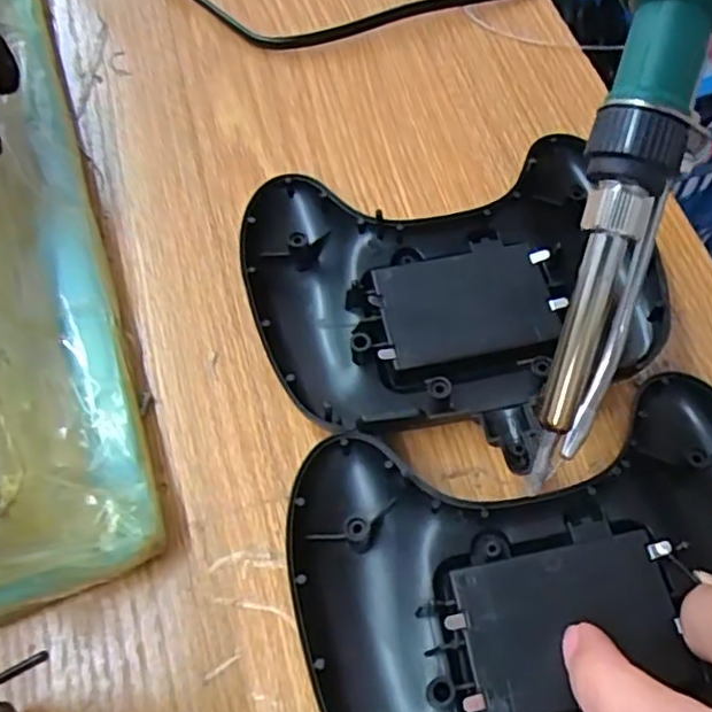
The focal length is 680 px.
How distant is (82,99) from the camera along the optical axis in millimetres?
263

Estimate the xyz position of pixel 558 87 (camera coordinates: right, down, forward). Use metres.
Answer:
(0.081, -0.106, 0.259)

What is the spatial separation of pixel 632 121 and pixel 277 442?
125 millimetres

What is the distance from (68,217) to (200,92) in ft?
0.250

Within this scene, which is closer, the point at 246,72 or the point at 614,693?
the point at 614,693

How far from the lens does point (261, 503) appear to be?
0.190 metres

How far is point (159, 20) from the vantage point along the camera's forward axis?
0.282 m

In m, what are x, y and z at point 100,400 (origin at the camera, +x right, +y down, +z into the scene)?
(-0.068, 0.012, 0.193)

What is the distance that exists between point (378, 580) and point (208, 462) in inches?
2.31

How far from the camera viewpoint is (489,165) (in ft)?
0.790

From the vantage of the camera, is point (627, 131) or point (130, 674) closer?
point (627, 131)

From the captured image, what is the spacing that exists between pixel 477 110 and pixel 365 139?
0.045 metres

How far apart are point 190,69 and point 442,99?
0.098 metres

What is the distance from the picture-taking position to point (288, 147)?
0.813ft

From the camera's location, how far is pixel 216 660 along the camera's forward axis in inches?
6.79

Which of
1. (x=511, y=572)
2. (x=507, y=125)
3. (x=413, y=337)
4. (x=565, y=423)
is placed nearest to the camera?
(x=565, y=423)

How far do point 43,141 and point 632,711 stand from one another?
0.233 metres

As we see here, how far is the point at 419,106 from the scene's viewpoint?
0.255 m

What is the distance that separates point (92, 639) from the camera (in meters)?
0.178

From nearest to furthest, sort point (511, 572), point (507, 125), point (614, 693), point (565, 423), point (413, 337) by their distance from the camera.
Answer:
1. point (614, 693)
2. point (565, 423)
3. point (511, 572)
4. point (413, 337)
5. point (507, 125)

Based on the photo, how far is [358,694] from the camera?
16.2cm

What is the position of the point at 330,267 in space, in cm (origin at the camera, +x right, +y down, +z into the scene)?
(-0.7, -2.9, 21.8)

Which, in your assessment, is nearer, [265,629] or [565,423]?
[565,423]
